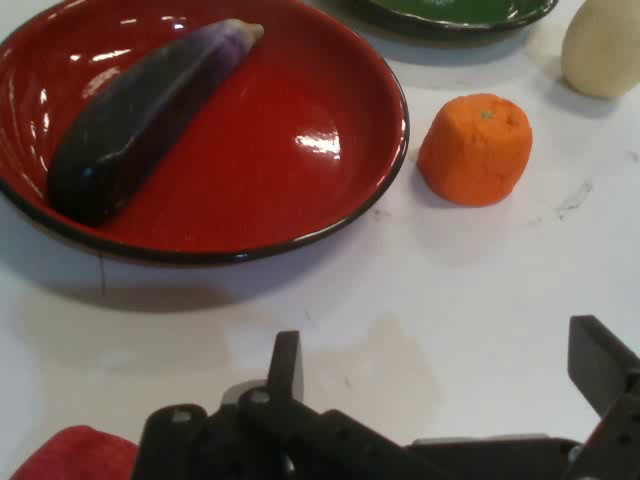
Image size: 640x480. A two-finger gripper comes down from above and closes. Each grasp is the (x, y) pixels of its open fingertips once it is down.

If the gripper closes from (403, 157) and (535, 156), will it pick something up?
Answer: Yes

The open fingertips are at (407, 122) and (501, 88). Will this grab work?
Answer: No

